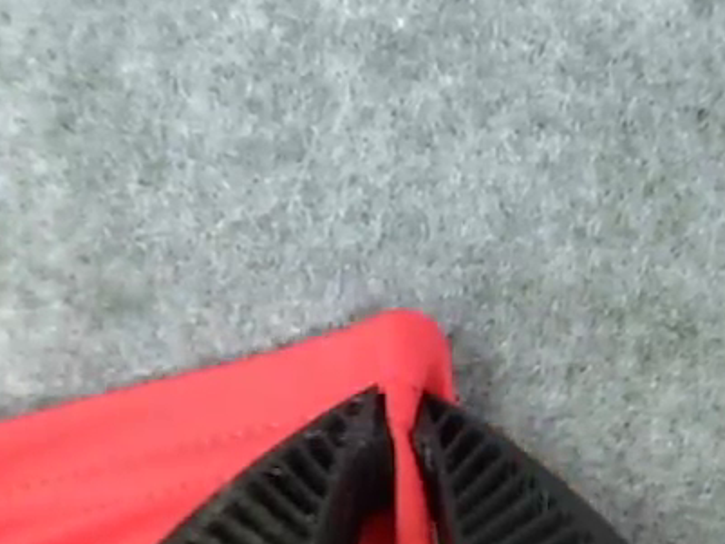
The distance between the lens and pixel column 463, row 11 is 13 cm.
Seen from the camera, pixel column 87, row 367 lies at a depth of 13 cm.
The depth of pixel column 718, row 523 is 13 cm.
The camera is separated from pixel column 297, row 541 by 10 cm.
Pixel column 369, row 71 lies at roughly 13 cm from the camera.
